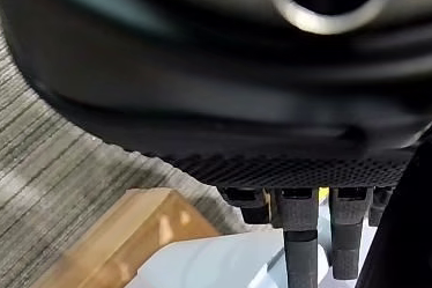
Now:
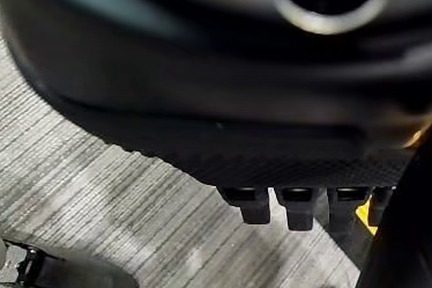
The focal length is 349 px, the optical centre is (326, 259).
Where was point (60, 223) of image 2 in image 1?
out of view
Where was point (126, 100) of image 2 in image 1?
on the gripper
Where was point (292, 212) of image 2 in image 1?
on the gripper
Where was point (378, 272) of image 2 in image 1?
on the gripper
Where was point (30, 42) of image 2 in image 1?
on the gripper
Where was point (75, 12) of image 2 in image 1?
on the gripper
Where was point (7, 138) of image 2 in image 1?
out of view
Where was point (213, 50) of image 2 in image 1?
on the gripper
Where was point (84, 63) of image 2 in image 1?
on the gripper
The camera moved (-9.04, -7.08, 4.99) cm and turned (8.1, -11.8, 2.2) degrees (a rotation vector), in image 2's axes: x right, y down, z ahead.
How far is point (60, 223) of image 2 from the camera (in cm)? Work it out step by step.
Same point in image 1: out of view, so can't triangulate
Depth ≈ 48.5 cm
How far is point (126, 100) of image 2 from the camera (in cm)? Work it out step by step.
Same point in image 1: it moves with the camera, so can't triangulate
Depth ≈ 5.3 cm
